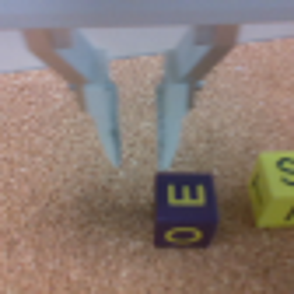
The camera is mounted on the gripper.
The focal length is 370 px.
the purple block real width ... 3.2cm.
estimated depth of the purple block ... 20.9cm.
